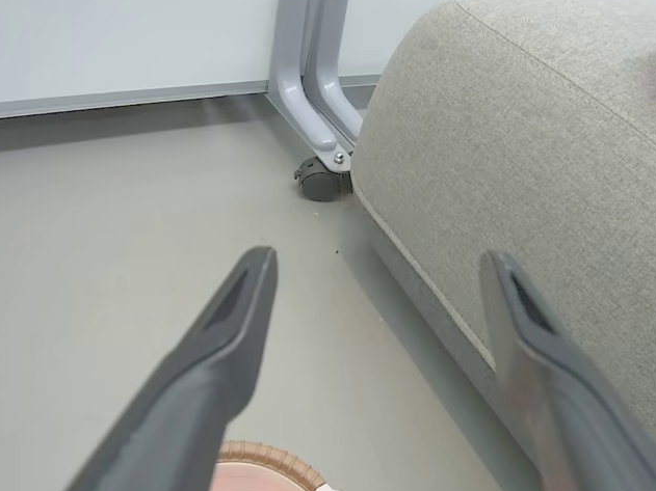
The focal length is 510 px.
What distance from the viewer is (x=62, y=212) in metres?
0.60

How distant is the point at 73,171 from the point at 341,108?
36.8 cm

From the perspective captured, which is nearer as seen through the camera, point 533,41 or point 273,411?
point 533,41

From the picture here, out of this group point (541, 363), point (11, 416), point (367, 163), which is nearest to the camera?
point (541, 363)

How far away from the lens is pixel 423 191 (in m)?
0.45

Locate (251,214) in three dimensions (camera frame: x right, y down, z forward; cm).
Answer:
(-9.5, -4.1, 66.4)

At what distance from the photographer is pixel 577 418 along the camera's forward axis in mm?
67

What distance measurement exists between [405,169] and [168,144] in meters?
0.40

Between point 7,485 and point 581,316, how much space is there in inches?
17.57

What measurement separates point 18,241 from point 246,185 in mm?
272

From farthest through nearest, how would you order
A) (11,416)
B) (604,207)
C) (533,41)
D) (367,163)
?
1. (367,163)
2. (11,416)
3. (533,41)
4. (604,207)

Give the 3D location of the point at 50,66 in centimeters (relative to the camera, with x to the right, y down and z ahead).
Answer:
(-31.1, -20.3, 58.9)

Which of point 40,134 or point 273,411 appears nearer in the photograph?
point 273,411

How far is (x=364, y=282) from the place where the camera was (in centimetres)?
62.2

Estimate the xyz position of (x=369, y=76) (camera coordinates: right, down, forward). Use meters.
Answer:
(0.074, -0.287, 0.852)

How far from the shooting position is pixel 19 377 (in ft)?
1.52

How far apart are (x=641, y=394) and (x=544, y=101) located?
0.21 meters

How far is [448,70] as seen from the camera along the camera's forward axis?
0.41 metres

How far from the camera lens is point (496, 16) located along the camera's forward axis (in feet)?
1.33

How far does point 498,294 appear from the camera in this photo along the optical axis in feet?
0.30

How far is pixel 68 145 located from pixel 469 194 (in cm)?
53.7

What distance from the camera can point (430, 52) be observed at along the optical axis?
430 millimetres
